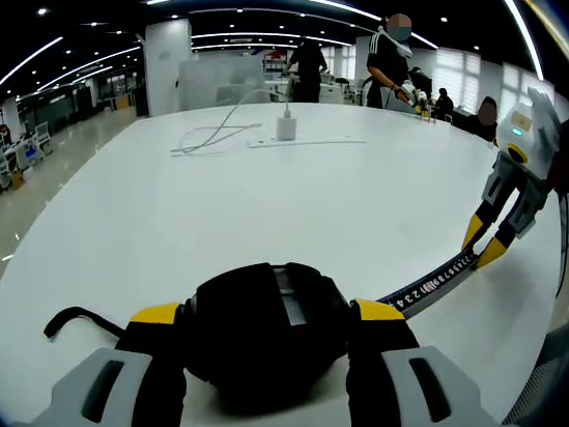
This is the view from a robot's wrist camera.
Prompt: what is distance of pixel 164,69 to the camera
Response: That's 125.2 in.

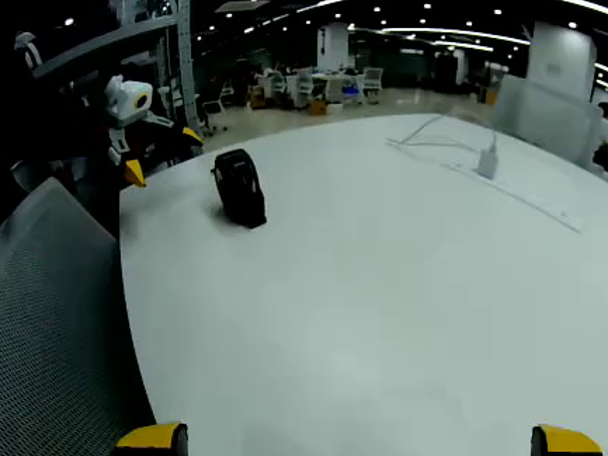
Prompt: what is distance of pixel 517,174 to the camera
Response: That's 17.7 in.

